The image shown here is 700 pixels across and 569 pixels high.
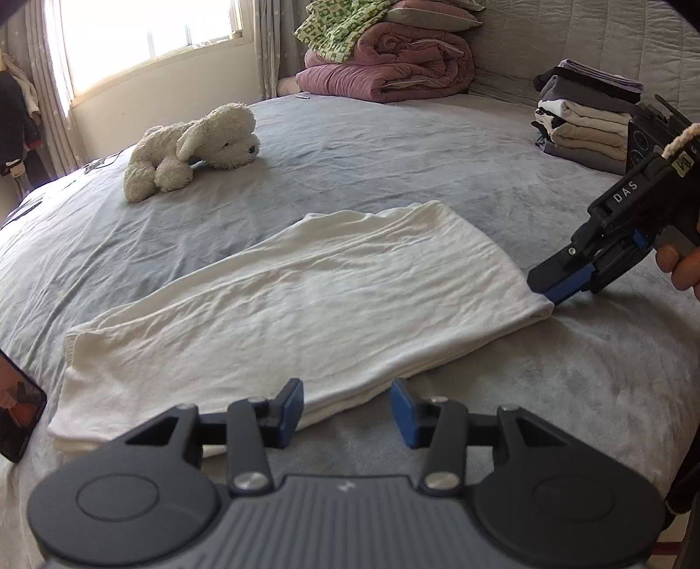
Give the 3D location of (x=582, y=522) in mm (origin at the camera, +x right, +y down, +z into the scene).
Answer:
(43, 39, 38)

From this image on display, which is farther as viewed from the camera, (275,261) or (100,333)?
(275,261)

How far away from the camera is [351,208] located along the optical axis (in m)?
0.345

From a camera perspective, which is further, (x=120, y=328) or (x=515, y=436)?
(x=120, y=328)

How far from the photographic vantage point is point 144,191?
0.472 meters

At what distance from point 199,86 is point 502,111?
2095 millimetres

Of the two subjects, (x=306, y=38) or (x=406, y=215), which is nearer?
(x=406, y=215)

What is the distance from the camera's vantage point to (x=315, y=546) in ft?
0.140

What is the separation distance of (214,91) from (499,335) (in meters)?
2.533

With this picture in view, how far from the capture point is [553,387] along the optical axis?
0.164m

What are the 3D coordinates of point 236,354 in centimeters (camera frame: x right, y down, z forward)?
(-6.8, 2.8, 19.5)

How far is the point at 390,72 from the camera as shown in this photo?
86.4 centimetres

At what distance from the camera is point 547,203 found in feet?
1.088

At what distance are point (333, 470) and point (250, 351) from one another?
9.0 centimetres

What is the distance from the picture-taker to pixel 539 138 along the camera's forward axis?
1.747 feet

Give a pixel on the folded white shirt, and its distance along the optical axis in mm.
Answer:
(307, 303), 223 mm

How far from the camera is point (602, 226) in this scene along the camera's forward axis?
0.151 m

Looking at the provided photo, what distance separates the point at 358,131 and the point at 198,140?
32.5 centimetres
